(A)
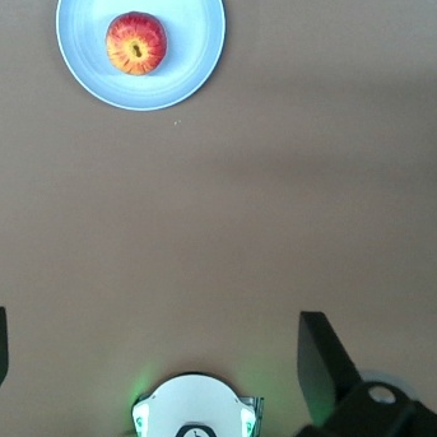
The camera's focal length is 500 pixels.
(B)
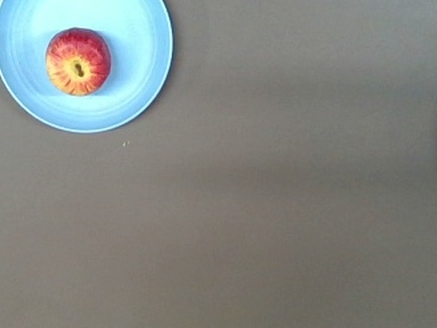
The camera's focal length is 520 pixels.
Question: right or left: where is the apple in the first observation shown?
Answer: Left.

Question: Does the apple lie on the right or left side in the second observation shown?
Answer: Left.

